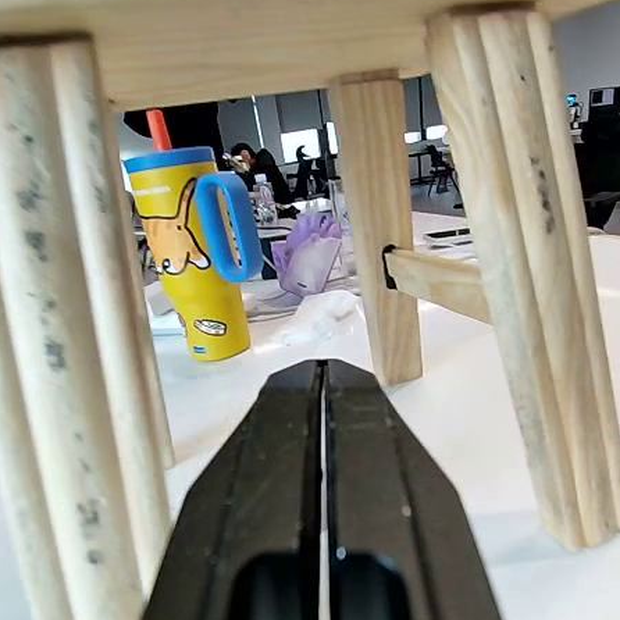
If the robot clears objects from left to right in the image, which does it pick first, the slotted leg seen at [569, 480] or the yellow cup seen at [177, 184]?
the yellow cup

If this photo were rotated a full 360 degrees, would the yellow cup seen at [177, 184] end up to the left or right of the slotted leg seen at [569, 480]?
left

